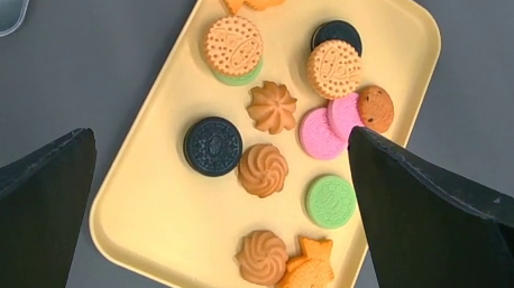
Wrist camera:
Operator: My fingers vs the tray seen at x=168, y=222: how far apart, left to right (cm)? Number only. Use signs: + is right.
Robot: -3.8
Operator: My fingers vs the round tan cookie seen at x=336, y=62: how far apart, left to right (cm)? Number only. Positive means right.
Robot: 9.3
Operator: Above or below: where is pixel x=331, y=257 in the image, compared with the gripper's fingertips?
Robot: below
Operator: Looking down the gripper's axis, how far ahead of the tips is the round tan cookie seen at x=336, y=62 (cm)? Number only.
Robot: 16.2
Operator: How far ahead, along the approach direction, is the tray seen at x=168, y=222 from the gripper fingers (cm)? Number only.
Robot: 4.9
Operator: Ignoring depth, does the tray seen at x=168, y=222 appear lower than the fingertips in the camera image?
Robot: yes
